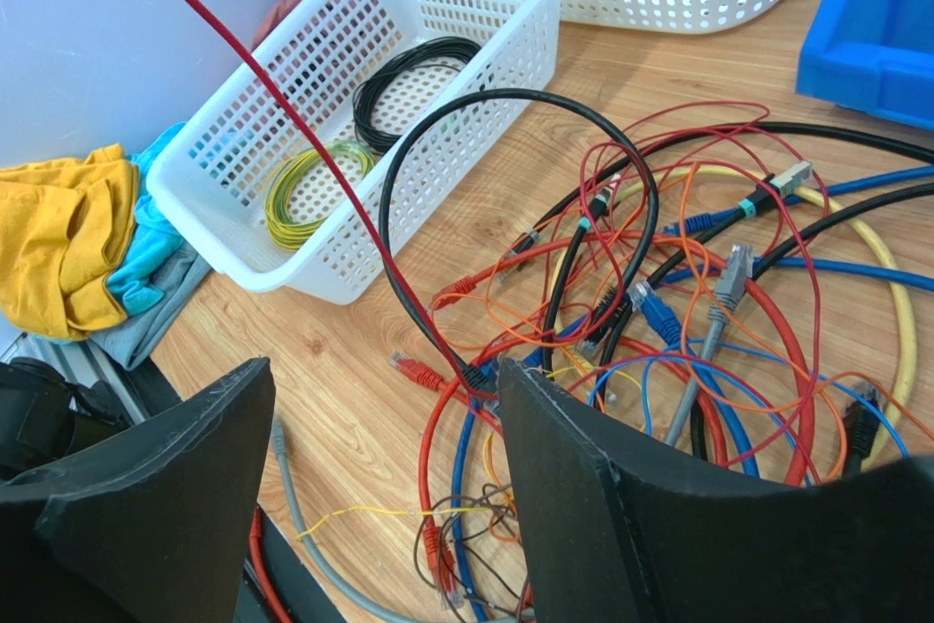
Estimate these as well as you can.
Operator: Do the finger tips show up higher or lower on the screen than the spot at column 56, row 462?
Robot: Higher.
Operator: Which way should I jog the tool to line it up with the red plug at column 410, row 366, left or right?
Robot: Right.
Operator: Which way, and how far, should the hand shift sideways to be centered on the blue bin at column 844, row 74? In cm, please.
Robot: Right 25.7 centimeters.
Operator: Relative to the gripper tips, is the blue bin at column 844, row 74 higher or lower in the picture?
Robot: Higher.
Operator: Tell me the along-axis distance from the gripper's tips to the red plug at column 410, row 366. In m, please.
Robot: 0.138 meters.
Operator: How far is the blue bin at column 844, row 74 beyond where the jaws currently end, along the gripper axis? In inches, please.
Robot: 8.5 inches.
